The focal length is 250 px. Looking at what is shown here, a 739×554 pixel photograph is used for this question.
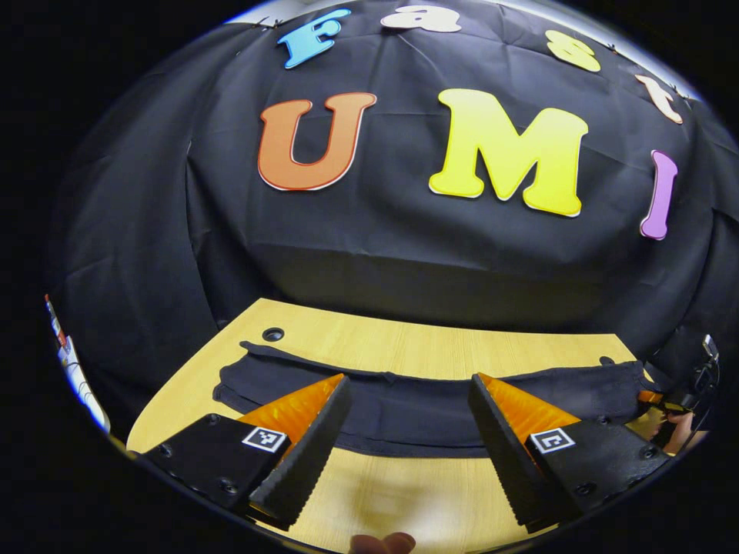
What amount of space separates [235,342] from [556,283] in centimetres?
75.8

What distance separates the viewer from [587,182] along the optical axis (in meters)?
0.339

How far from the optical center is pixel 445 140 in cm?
41.9

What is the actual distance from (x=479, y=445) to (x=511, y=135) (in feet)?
2.094

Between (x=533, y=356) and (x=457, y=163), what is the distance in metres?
0.506

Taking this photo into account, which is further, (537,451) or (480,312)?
(480,312)

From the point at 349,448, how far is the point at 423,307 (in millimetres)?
398

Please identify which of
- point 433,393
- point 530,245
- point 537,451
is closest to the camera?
point 537,451

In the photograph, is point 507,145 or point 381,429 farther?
point 507,145

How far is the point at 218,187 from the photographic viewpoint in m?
0.574

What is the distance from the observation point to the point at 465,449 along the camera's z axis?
0.792ft

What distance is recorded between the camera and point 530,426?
0.221 feet

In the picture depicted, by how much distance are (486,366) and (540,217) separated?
376 mm

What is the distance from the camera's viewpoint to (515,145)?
372mm

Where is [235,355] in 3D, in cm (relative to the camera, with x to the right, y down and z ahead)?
(-28.9, 17.9, 44.1)

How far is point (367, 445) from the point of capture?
266mm

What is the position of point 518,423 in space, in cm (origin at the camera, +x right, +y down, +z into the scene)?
(5.9, 7.2, 7.2)

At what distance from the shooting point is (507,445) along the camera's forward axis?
6.2cm

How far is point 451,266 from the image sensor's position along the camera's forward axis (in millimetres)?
508

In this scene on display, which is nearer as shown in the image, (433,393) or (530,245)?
(433,393)

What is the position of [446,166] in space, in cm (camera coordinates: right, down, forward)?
(14.6, -25.9, 43.9)

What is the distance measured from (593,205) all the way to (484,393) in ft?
1.823

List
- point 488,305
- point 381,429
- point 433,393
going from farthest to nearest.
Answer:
point 488,305 > point 433,393 > point 381,429
